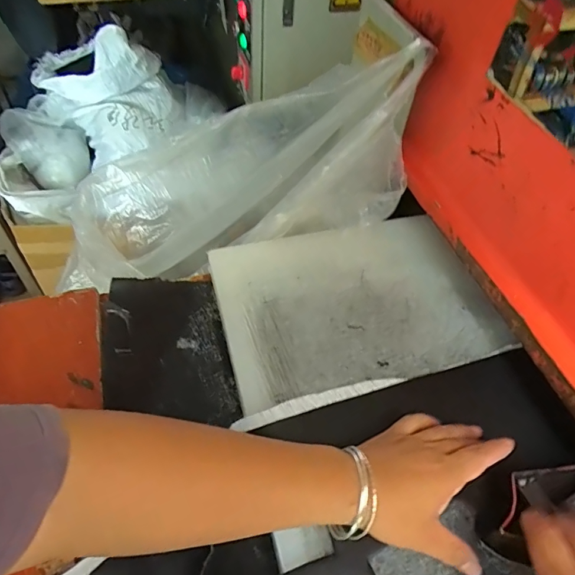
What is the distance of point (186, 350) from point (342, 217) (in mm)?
260

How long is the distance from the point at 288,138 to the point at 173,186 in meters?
0.250

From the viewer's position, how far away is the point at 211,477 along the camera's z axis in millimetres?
293

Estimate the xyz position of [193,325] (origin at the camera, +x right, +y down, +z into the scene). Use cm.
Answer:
(-10.9, 4.5, 50.5)

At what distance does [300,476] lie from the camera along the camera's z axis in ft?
1.021

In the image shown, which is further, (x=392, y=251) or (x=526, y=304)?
(x=392, y=251)

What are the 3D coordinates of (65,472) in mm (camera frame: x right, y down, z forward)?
(-130, 108, 254)

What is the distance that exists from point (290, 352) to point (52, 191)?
3.266 feet

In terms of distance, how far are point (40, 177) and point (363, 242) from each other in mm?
1055

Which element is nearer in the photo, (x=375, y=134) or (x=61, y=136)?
(x=375, y=134)

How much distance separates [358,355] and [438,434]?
0.115 m

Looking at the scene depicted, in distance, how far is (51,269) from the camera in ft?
3.876

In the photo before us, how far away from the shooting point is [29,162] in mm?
1183

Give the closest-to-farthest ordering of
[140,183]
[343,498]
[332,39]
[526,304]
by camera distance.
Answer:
[343,498], [526,304], [140,183], [332,39]

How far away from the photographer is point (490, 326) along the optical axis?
1.609 ft

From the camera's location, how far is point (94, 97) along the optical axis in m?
1.120

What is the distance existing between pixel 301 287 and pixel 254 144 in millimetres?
255

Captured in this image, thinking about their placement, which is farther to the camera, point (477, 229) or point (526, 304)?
point (477, 229)

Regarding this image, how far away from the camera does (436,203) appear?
52.8 centimetres

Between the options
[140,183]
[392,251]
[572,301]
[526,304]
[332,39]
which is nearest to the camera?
[572,301]

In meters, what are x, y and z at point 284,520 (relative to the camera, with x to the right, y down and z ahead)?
(-0.002, 0.166, 0.306)

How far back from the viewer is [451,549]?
329mm

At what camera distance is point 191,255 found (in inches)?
26.86
